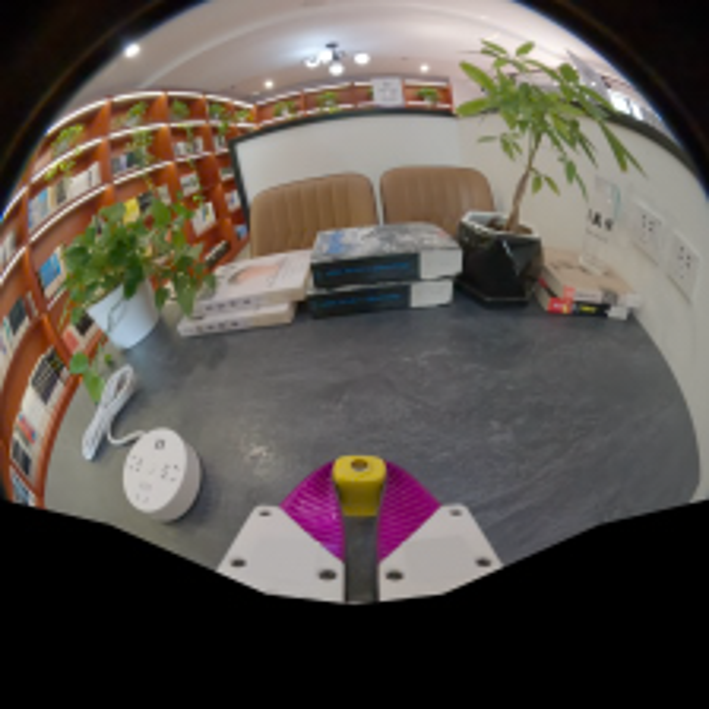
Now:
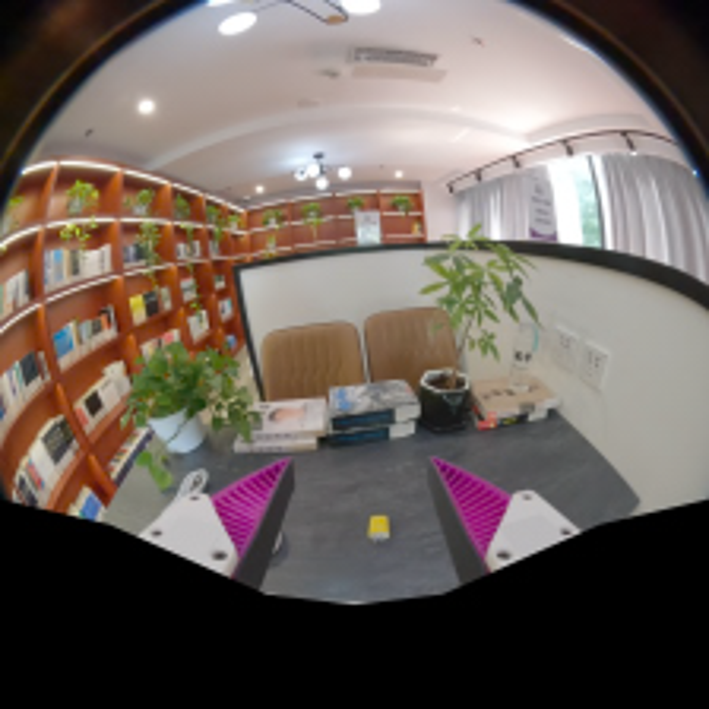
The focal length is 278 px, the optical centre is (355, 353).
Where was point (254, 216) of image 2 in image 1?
[265, 110]
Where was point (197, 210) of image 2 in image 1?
[198, 110]
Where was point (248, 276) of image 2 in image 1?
[245, 148]
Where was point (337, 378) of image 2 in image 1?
hidden
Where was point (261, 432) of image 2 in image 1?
[212, 300]
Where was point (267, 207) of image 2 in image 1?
[279, 100]
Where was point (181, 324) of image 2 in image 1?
[183, 219]
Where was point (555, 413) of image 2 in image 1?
[634, 318]
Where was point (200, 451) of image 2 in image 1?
[149, 341]
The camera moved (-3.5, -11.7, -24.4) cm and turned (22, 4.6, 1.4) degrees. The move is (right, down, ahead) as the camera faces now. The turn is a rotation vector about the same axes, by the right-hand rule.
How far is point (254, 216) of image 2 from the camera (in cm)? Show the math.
Same point in image 1: (265, 110)
Lens distortion: too large to triangulate
Depth ≈ 434.0 cm
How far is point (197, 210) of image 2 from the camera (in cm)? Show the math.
Same point in image 1: (198, 110)
Lens distortion: too large to triangulate
Depth ≈ 262.0 cm
